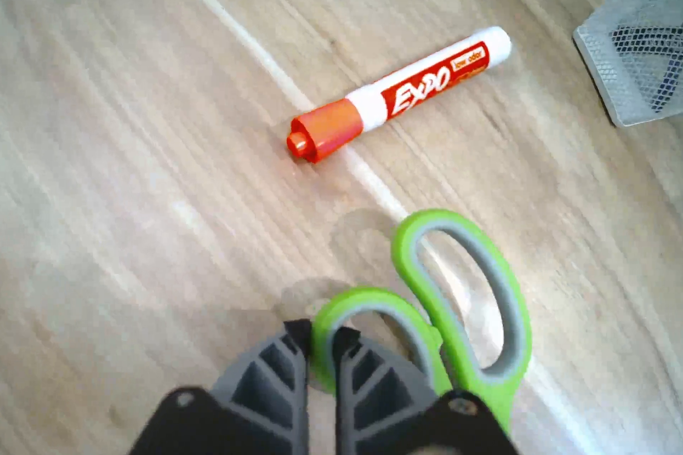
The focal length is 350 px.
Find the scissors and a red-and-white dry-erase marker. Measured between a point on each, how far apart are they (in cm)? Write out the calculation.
Scissors: pixel (496, 382), depth: about 11.8 cm
Red-and-white dry-erase marker: pixel (318, 132), depth: about 12.4 cm
Gap across the image: about 11.0 cm
Depth gap = 12.4 - 11.8 = 0.6 cm
Distance = sqrt(gap across the image^2 + depth gap^2) = sqrt(11.0^2 + 0.6^2) = 11.0 cm
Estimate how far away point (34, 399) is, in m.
0.105
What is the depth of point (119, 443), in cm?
11.0
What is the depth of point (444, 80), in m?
0.142
